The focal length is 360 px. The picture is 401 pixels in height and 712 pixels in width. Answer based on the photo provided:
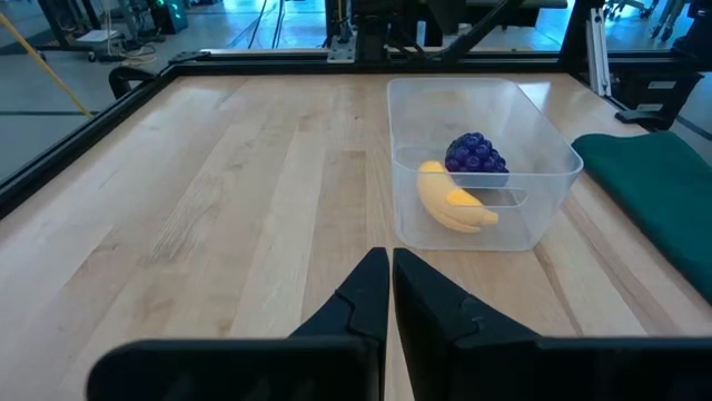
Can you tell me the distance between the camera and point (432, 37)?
1035 millimetres

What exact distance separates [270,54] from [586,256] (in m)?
0.639

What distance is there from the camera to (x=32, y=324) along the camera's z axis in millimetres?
246

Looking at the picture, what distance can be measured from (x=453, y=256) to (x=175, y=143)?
0.371 meters

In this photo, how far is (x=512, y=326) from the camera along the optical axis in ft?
0.202

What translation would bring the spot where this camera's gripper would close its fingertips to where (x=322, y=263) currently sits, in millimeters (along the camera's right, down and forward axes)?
(-40, 29, 182)

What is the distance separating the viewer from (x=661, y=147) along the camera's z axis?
387mm

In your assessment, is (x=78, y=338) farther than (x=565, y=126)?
No

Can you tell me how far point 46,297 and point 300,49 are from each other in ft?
1.997

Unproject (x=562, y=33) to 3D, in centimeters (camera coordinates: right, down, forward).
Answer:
(36.5, -30.5, 64.0)

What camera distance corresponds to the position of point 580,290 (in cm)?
26.5

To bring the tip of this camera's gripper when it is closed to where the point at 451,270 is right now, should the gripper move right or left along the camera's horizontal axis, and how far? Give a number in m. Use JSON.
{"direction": "right", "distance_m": 0.062}

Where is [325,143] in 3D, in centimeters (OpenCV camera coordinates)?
(-4.2, -7.6, 44.9)

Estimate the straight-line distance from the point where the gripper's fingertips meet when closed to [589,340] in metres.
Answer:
0.075

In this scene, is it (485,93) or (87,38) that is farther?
(87,38)

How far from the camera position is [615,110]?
20.38 inches

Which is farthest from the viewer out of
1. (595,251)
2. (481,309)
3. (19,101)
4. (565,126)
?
(19,101)

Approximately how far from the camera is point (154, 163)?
417 mm

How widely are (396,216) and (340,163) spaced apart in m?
0.145

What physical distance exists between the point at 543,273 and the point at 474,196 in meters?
0.087

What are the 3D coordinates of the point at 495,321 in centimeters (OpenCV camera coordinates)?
(2.4, 2.1, 6.3)

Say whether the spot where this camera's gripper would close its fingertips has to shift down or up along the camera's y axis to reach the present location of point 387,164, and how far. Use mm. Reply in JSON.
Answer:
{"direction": "up", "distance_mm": 64}

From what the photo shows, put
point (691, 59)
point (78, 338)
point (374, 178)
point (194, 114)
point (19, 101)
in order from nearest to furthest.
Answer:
point (78, 338)
point (374, 178)
point (194, 114)
point (691, 59)
point (19, 101)

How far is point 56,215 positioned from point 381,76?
507 mm

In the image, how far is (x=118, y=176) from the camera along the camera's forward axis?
39.7 cm

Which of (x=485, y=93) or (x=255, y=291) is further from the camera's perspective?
(x=485, y=93)

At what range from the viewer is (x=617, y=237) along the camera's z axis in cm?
30.8
